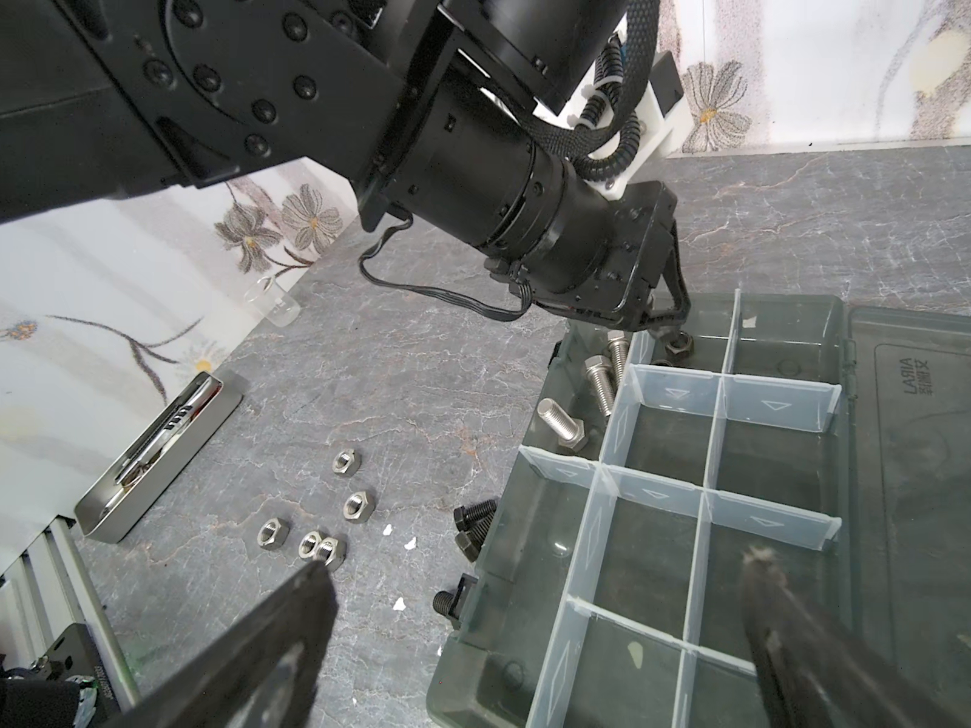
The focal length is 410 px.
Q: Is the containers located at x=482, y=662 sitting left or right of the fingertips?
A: left
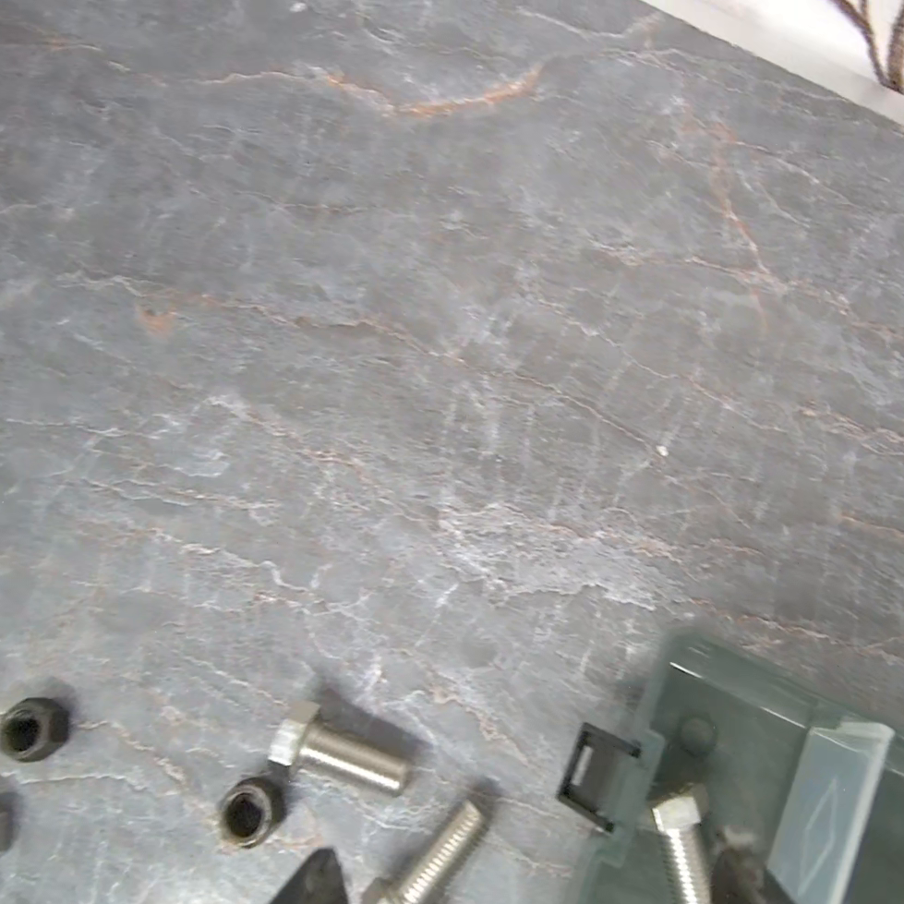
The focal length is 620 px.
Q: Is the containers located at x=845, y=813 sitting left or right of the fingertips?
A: right
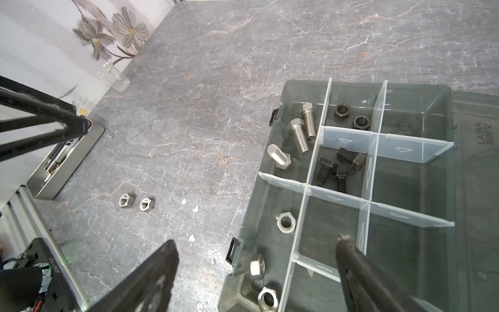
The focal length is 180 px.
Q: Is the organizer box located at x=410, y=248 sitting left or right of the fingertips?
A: right
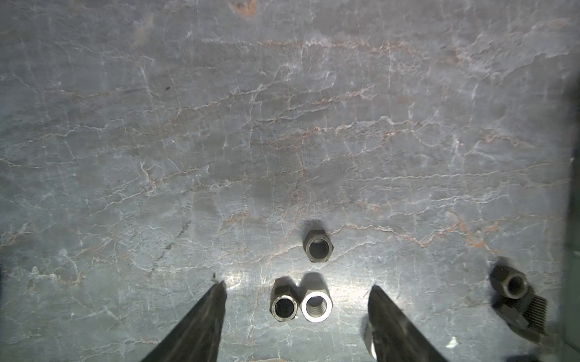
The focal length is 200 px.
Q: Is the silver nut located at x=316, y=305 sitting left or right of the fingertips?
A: right
